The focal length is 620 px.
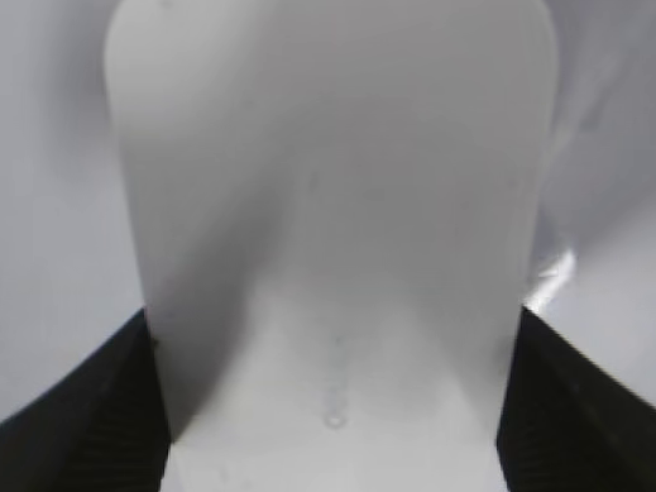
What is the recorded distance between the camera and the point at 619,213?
0.426 feet

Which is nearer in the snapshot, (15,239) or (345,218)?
(345,218)

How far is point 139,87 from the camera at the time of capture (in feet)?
0.306

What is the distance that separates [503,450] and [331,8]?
7.9 centimetres

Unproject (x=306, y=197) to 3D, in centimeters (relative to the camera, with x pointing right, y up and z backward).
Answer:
(-0.4, 0.8, -10.1)

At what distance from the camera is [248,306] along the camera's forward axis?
0.110m

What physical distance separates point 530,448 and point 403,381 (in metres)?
0.027

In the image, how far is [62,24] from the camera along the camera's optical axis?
0.118 metres

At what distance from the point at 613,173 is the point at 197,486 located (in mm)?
104

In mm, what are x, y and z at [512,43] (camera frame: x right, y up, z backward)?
(28, 31, -94)

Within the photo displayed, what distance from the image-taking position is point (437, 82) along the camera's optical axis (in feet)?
0.312

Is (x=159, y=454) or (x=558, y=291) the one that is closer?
(x=159, y=454)

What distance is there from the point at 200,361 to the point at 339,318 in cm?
2.6

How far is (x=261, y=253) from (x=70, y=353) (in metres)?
0.090

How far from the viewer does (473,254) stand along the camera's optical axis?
107 millimetres

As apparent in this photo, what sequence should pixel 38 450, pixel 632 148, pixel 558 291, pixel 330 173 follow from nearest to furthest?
pixel 38 450, pixel 330 173, pixel 632 148, pixel 558 291

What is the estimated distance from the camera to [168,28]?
9.0 cm

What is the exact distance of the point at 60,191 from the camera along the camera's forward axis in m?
0.140

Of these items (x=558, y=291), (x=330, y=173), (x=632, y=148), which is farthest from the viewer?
(x=558, y=291)

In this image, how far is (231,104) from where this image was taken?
9.5cm

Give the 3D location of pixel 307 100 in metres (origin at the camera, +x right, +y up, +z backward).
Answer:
(-0.003, 0.023, -0.095)

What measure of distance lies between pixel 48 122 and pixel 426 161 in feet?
0.265

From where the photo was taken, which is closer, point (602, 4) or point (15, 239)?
point (602, 4)
